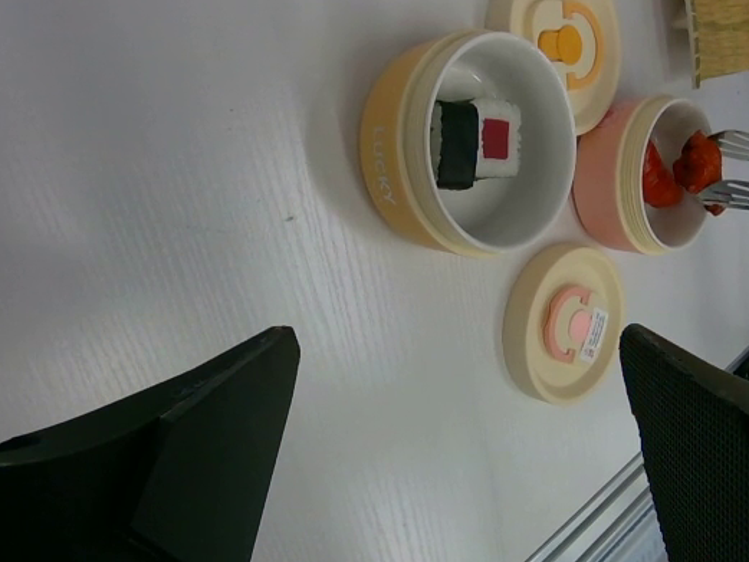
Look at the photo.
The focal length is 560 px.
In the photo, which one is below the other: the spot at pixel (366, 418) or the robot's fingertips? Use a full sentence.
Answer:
In the photo, the spot at pixel (366, 418) is below the robot's fingertips.
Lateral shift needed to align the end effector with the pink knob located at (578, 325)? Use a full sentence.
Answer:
The side-to-side move that centers the gripper on the pink knob located at (578, 325) is 8.9 cm right.
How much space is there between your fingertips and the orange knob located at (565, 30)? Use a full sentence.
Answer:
The Euclidean distance from the gripper fingertips to the orange knob located at (565, 30) is 27.7 cm.
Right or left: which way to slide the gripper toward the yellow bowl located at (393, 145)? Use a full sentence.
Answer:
To line up with the yellow bowl located at (393, 145), the gripper must shift left.
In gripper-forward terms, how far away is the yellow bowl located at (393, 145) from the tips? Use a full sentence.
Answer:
Along the gripper's pointing direction, the yellow bowl located at (393, 145) lies ahead of the fingertips by 13.0 cm.
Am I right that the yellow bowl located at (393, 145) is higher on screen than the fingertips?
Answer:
Yes.
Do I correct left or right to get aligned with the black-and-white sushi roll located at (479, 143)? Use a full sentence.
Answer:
From the hand's current position, the black-and-white sushi roll located at (479, 143) is to the right.
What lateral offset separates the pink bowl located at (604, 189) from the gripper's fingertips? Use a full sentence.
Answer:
Compared with the fingertips, the pink bowl located at (604, 189) sits off to the side by 10.2 cm right.
